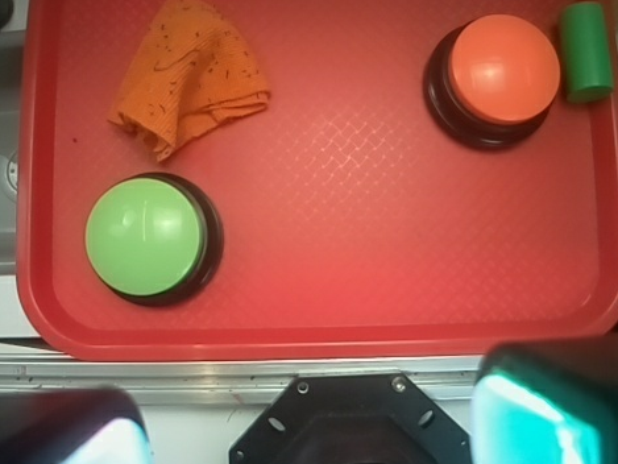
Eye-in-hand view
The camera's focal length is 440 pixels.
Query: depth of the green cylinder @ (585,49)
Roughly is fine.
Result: About 29 cm.
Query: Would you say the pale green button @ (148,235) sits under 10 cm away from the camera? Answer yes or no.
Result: No.
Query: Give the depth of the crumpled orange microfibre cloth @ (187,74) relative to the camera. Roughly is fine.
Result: About 28 cm.
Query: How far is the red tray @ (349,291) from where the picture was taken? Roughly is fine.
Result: About 29 cm.
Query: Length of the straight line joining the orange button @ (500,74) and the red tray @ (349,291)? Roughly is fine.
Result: About 17 cm.
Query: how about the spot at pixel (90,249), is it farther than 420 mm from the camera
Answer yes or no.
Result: No.
